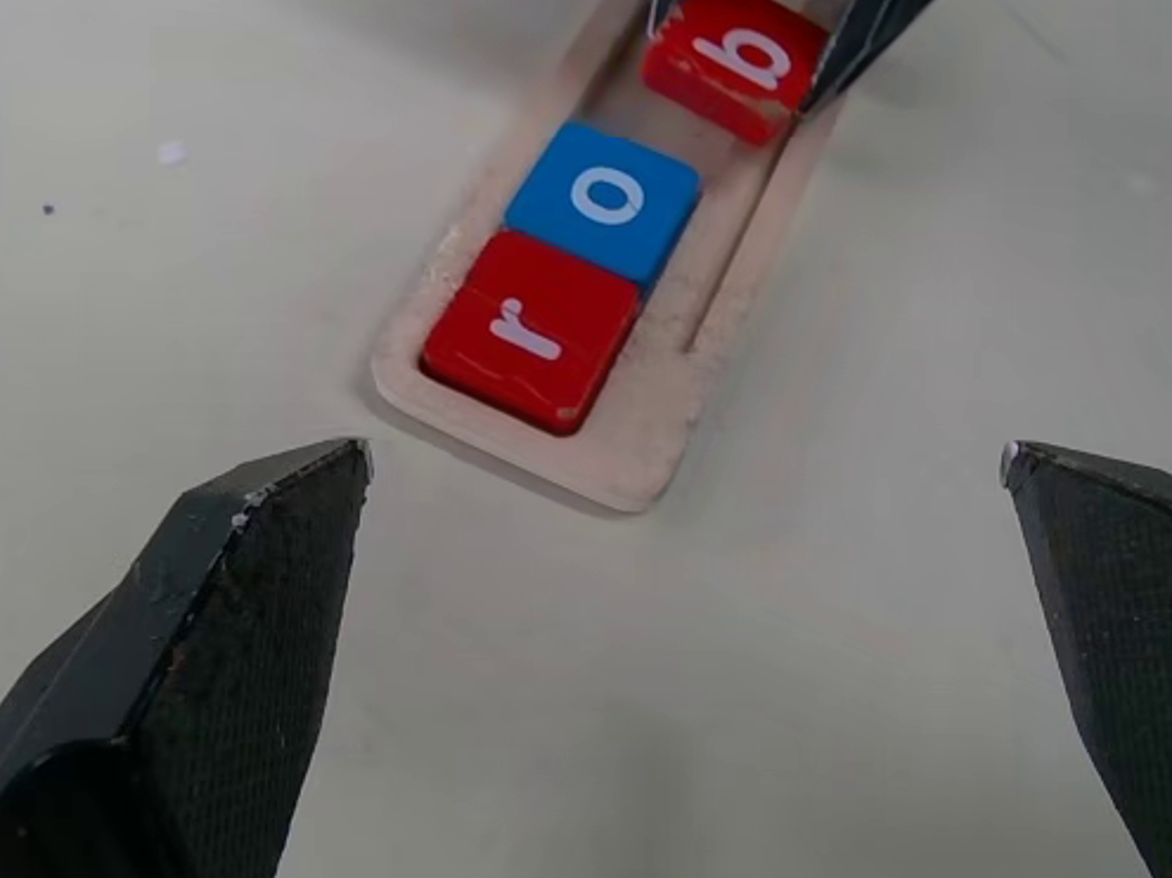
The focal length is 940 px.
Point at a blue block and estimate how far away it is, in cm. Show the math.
Position in the image: (607, 199)
Endpoints: (535, 168), (679, 232)
Size in the image = √((679 - 535)² + (232 - 168)²) = 158 px
Actual size ≈ 3.1 cm
Distance = focal length × actual size / size in the image = 940 × 3.1 / 158 = 18.4 cm
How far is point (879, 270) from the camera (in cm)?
19.4
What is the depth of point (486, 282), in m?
0.174
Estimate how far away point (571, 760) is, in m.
0.149
